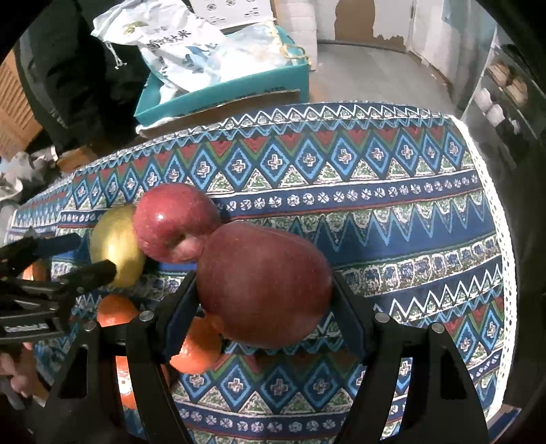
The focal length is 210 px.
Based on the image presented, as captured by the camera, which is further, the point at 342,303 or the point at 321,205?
the point at 321,205

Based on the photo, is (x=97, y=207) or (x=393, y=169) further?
(x=97, y=207)

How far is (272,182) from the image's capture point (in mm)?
199

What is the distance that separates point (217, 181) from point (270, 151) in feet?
0.197

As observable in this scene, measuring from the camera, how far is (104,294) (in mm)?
181

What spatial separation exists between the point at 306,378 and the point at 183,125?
443 millimetres

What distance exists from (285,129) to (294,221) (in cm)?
9.7

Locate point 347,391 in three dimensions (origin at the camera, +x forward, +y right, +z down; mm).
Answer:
(119, 68, 139)

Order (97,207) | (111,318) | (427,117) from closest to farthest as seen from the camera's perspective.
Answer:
1. (111,318)
2. (427,117)
3. (97,207)

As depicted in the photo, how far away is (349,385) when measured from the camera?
4.79 inches

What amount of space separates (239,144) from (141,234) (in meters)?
0.129

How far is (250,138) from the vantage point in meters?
0.206

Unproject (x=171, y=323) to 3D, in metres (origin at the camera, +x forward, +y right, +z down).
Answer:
(0.072, -0.037, 0.041)

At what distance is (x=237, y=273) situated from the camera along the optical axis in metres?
0.088

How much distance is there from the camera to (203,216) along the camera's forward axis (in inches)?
6.27

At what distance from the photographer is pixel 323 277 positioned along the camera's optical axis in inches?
3.84

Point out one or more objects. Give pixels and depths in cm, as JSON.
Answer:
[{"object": "red apple", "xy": [264, 285], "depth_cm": 8.6}, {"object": "teal box", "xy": [222, 92], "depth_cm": 32.0}]

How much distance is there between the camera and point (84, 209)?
22.1 centimetres
